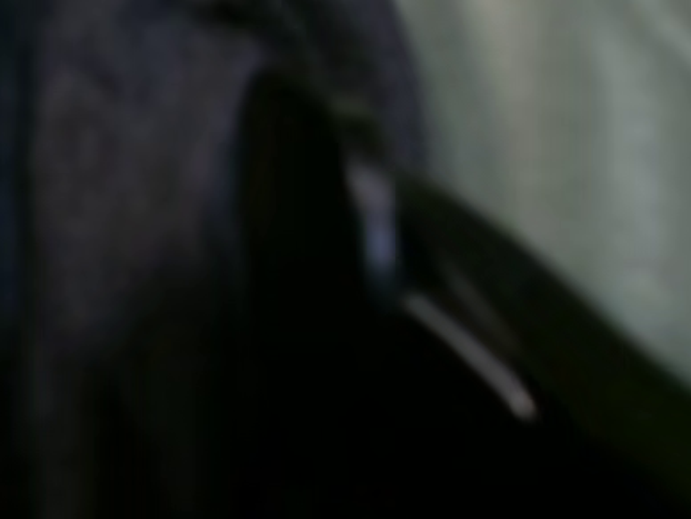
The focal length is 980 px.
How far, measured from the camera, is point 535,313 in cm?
8.1

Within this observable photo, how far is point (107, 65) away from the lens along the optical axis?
0.14 metres

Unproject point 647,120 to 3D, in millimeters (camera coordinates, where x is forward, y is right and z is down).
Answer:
(153, 40, -20)

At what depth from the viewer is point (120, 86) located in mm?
144

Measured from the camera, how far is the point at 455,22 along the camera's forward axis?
16.0cm

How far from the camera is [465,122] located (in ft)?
0.51

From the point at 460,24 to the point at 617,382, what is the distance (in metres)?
0.10

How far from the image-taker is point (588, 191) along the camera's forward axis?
0.498ft

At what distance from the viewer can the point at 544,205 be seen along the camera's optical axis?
15.2 cm

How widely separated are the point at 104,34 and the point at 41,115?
0.052ft

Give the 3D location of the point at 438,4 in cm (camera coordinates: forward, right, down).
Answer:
(16.0, 1.3, -4.0)

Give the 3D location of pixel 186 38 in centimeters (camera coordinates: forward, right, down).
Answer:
(14.5, -2.4, -3.3)

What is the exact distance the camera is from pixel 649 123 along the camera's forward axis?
0.15 meters

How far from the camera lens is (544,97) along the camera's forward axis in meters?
0.16
